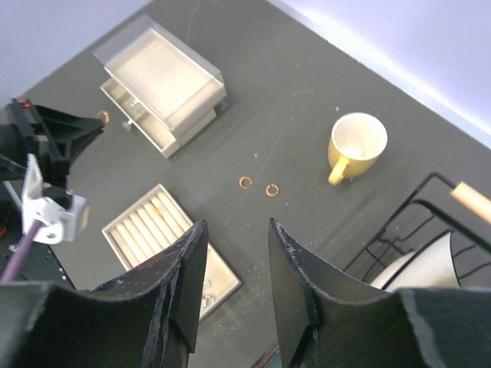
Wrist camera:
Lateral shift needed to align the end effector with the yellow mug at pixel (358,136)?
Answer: Right: 195 millimeters.
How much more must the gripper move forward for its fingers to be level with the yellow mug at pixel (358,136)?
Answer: 307 millimeters.
